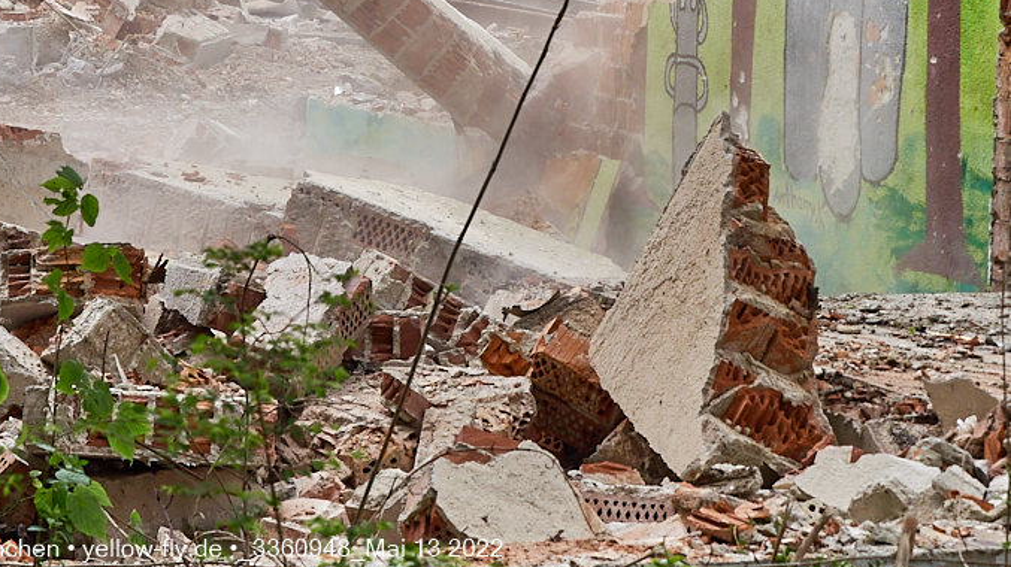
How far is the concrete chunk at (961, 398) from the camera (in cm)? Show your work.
Endpoints: (938, 419), (998, 399)
Actual size ≈ 16.4 cm
Size in pixels = √((998 − 938)² + (419 − 399)²) = 63 px
Focal length ≈ 2810 px
Depth = focal length × actual size / size in pixels = 2810 × 16.4 / 63 = 731.5 cm
